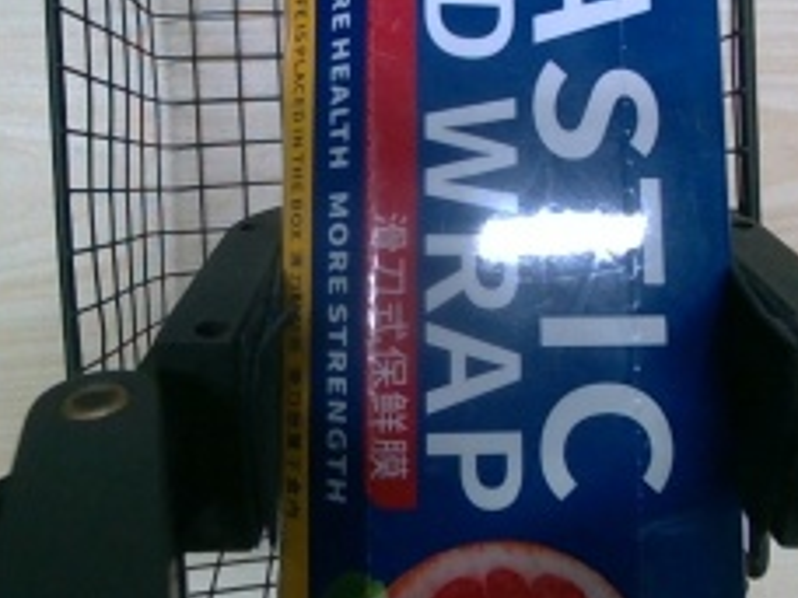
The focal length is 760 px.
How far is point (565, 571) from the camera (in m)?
0.074
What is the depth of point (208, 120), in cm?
23.2
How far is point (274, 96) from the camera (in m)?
0.233
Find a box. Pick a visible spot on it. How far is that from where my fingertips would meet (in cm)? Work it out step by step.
Where the fingertips would meet: at (481, 264), depth ~ 11.4 cm
Box: at (505, 494), depth ~ 7.5 cm
Ahead = object depth - fingertip depth = 7.5 - 11.4 = -3.9 cm
Right of the fingertips ~ -0.1 cm
Down from the fingertips ~ 2.0 cm
Distance = sqrt(ahead**2 + right**2 + down**2) = sqrt((-3.9)**2 + (-0.1)**2 + 2.0**2) = 4.4 cm
